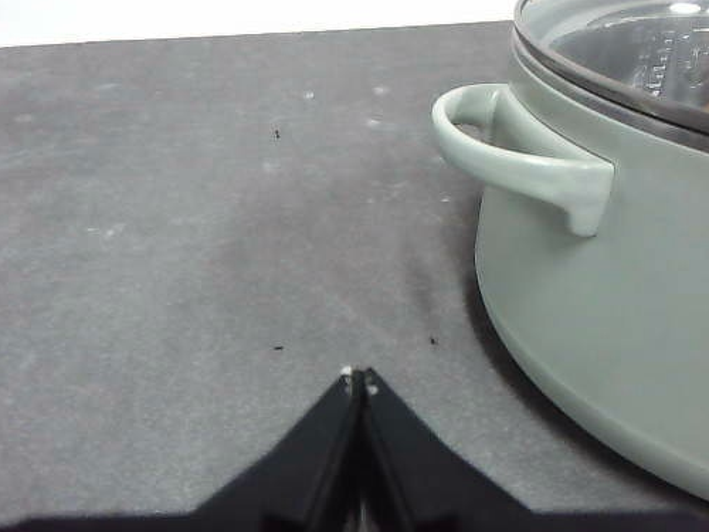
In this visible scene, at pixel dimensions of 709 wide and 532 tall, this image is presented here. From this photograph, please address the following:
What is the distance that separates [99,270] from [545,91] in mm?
259

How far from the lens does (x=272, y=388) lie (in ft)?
0.930

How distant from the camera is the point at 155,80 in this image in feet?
2.007

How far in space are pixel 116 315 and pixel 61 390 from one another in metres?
0.051

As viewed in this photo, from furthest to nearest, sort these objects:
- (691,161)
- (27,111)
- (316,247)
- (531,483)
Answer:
(27,111) > (316,247) > (531,483) > (691,161)

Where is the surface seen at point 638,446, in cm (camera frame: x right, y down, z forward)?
(9.6, 6.1, 21.7)

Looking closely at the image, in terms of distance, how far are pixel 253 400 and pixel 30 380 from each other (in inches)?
4.02

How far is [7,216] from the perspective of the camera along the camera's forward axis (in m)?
0.408

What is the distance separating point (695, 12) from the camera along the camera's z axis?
305 mm

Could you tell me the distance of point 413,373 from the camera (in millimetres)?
289

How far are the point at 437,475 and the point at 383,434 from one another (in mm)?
15

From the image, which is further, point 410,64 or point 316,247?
point 410,64

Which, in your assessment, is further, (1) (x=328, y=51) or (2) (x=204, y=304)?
(1) (x=328, y=51)

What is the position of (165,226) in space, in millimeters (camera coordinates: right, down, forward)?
(-116, -24, 395)

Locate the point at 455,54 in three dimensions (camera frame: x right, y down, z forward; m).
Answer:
(0.104, -0.216, 0.656)

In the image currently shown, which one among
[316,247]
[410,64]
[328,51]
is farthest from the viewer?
[328,51]

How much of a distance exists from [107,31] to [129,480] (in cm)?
61.7

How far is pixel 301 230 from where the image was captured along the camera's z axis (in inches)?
15.31

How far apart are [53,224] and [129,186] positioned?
0.192 ft

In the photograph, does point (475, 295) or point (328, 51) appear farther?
point (328, 51)

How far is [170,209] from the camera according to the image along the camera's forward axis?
41.3 cm

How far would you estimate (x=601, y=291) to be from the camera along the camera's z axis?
20.9cm

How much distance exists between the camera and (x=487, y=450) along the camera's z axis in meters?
0.255
